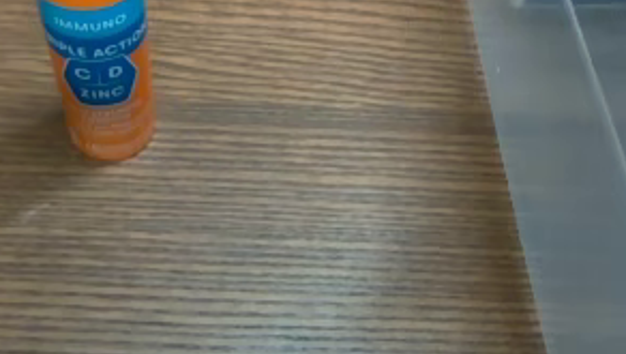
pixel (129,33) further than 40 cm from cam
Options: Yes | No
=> No
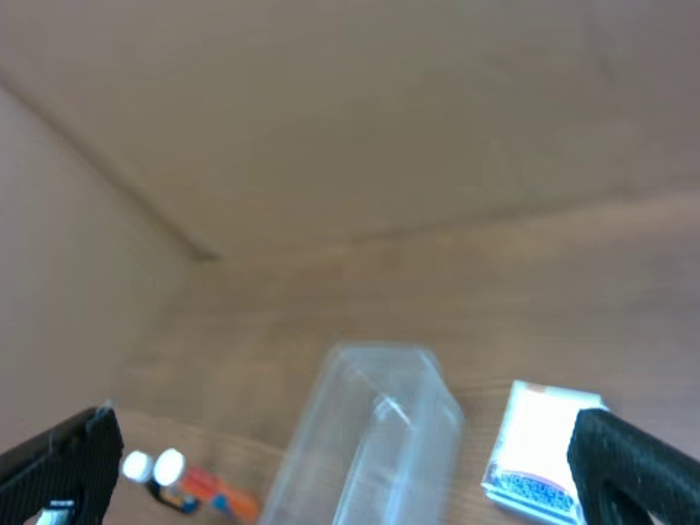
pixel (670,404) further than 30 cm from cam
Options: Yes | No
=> Yes
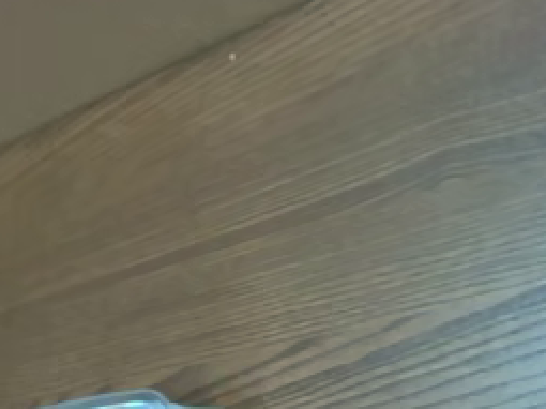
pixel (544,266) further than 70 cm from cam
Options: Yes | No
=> No
